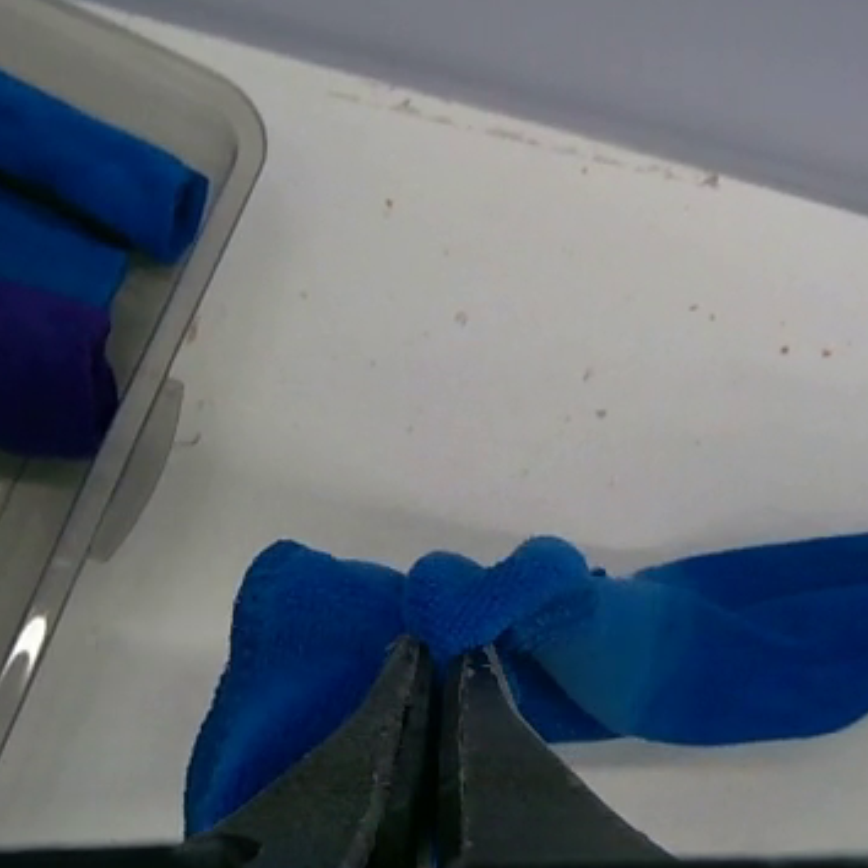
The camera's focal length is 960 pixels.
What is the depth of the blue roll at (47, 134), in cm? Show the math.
Actual size ≈ 4.9 cm
Opposite edges: (24, 182), (65, 100)
Size in the image = sqrt((65 - 24)^2 + (182 - 100)^2) = 92 px
Depth = focal length * actual size / size in the image = 960 * 4.9 / 92 = 51.1 cm
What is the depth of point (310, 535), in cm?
53.0
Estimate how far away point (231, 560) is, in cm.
51.3
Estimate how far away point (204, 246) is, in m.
0.46
